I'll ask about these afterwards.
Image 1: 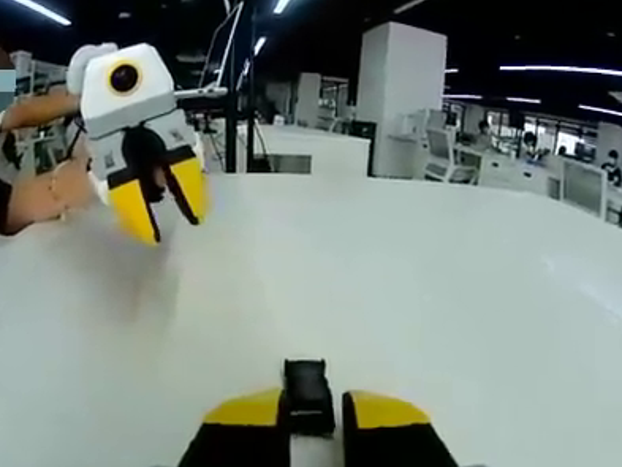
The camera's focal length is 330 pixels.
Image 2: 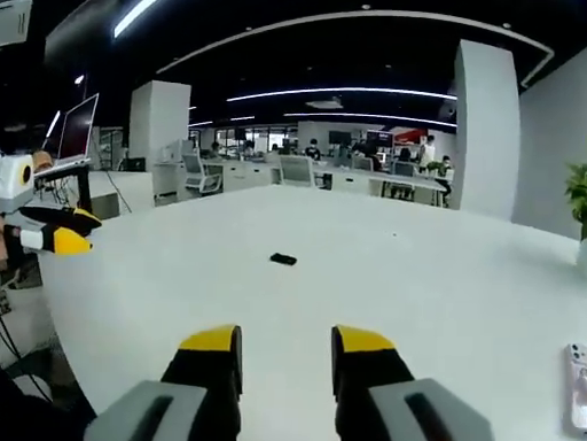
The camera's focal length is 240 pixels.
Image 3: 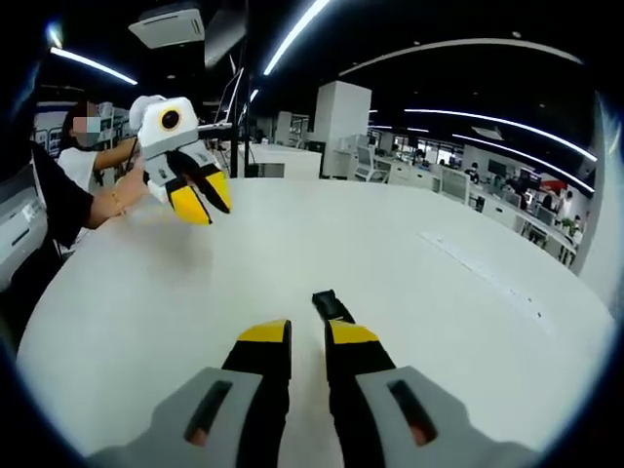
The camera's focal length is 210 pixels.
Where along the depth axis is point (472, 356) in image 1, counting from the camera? 17.4 cm
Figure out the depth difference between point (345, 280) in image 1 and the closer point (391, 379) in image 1 10.3 cm
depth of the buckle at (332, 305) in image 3 16.0 cm
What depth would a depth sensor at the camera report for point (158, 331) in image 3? 10.8 cm
